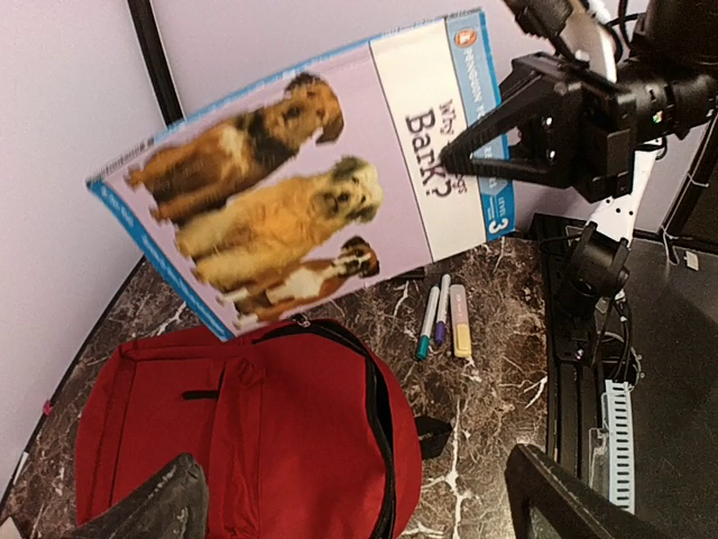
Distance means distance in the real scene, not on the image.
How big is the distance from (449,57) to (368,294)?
430 mm

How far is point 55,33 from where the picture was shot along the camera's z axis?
390 mm

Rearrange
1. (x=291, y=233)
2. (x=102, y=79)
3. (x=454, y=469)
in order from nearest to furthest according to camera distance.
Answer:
(x=291, y=233) < (x=454, y=469) < (x=102, y=79)

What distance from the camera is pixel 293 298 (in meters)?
0.257

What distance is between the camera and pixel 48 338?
0.490m

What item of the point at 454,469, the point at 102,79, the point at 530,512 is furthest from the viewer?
the point at 102,79

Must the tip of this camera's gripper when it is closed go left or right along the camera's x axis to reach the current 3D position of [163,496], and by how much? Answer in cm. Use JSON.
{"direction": "left", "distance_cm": 4.4}

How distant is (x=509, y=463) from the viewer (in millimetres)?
91

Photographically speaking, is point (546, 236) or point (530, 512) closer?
point (530, 512)

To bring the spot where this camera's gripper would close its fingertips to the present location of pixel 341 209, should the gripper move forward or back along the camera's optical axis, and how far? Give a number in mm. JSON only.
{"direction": "forward", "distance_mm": 127}

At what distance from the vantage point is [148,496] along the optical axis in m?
0.065

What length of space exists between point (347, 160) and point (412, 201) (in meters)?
0.048

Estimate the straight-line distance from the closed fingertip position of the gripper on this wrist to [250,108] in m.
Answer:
0.166

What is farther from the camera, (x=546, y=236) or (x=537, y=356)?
(x=546, y=236)

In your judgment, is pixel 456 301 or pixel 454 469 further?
pixel 456 301

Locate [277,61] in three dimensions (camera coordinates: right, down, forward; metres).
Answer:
(-0.123, -0.358, 0.584)

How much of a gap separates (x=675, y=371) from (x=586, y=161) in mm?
470

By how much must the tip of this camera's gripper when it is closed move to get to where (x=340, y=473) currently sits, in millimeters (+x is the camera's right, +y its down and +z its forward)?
(-11, 139, 242)

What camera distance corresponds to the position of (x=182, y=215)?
8.11 inches

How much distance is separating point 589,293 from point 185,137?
0.501 metres

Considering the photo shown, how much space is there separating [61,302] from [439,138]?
2.055 feet

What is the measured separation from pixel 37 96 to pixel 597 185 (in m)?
0.677

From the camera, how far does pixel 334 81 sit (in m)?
0.172

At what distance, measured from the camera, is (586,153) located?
18.0cm

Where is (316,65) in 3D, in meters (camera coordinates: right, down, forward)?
(-0.016, -0.099, 0.167)

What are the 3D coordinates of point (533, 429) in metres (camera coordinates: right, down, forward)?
(0.226, 0.194, 0.408)

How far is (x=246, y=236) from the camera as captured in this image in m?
0.221
